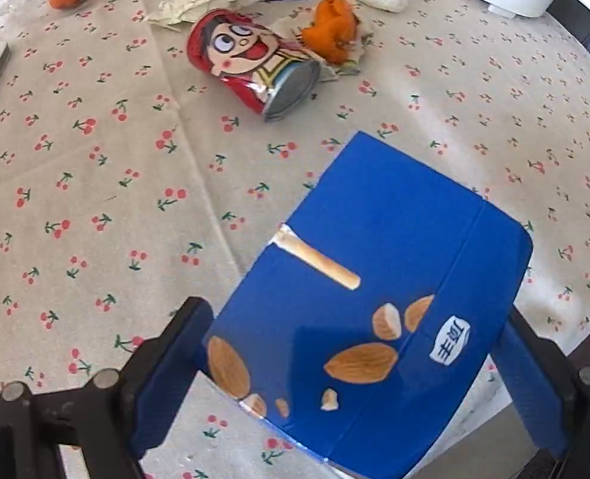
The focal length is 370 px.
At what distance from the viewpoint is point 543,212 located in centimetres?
22.2

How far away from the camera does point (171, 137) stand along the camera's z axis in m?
0.224

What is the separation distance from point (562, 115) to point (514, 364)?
0.320m

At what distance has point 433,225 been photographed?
10.1 cm

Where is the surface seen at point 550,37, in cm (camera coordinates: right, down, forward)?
(33.8, -27.0, 34.8)

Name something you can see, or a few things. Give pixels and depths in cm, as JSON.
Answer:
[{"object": "blue carton", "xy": [369, 312], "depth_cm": 9.4}]

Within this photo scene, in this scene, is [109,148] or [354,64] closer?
[109,148]

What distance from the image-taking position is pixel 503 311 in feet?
0.303

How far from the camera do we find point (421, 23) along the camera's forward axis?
29.7cm

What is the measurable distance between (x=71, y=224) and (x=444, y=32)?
1.176 feet

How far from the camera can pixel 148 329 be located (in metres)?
0.181

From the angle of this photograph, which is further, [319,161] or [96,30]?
[96,30]

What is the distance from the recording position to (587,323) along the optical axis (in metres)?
0.193

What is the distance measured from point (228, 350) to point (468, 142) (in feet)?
0.744

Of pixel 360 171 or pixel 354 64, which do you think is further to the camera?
pixel 354 64

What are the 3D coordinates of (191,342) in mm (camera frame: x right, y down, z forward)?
(-30, 29, 98)

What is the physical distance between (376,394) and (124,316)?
14.8 cm

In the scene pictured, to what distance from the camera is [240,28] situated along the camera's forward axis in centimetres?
20.5
